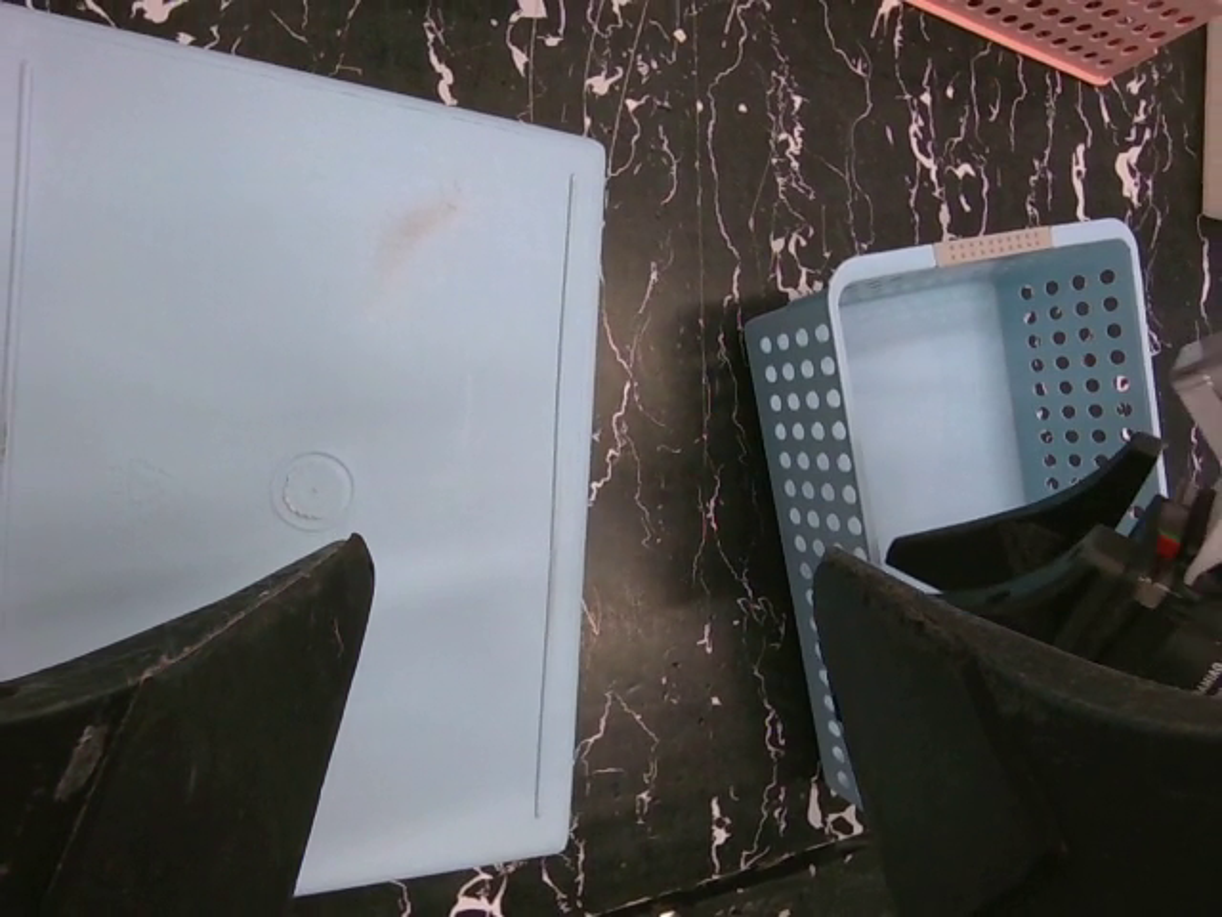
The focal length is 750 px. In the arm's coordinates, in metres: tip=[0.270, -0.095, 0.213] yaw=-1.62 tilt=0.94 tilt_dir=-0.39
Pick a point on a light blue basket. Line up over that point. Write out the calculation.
Light blue basket: at (961, 377)
Going straight down, the gripper lands at: (451, 516)
Error right in the picture: about 0.335 m
Error up in the picture: about 0.071 m
Picture right, in the arm's axes = (cos(yaw), sin(yaw)) = (cos(-1.62), sin(-1.62)) = (-0.049, -0.999)
Picture up, in the arm's axes = (-sin(yaw), cos(yaw)) = (0.999, -0.049)
Move = error right * picture right + error up * picture up = 0.335 * (-0.049, -0.999) + 0.071 * (0.999, -0.049) = (0.055, -0.338) m
Goal = tip + move = (0.270, -0.095) + (0.055, -0.338) = (0.325, -0.433) m
Length of the move = sqrt(0.055^2 + (-0.338)^2) = 0.342 m
Lined up to begin with (within 0.02 m)? 0.342 >= 0.02, so no
